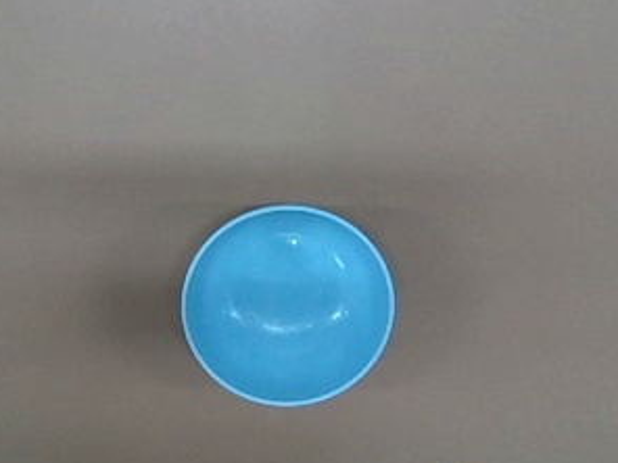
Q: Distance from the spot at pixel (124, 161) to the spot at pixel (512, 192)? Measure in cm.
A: 26.4
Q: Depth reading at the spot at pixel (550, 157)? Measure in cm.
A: 55.6
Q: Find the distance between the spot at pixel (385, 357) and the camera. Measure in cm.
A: 58.5
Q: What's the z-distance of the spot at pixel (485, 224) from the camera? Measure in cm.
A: 56.5
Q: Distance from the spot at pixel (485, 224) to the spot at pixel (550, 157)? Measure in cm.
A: 6.2
